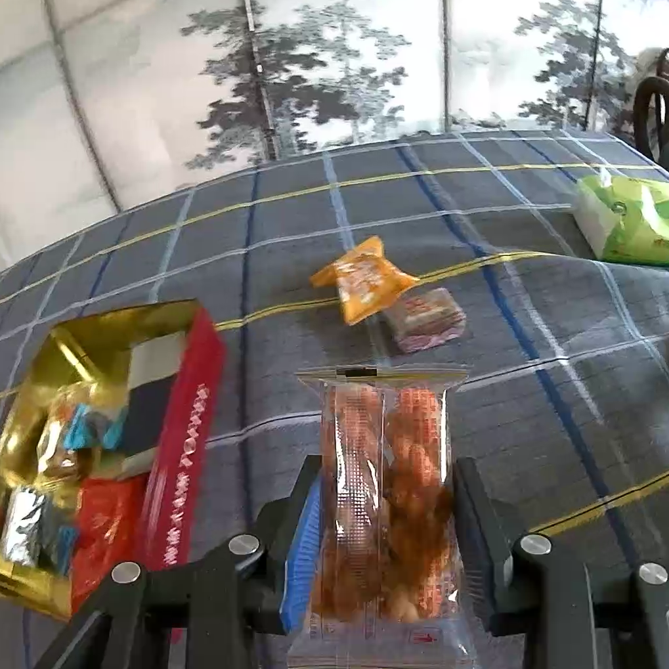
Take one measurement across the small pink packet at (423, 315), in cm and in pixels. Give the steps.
Physical size: about 4.5 cm
Edge pixels: (412, 291), (437, 346)
Size in the image = sqrt((437 - 412)^2 + (346 - 291)^2) = 60 px
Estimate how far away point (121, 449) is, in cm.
24.0
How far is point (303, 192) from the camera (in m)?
0.462
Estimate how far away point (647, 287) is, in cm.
30.3
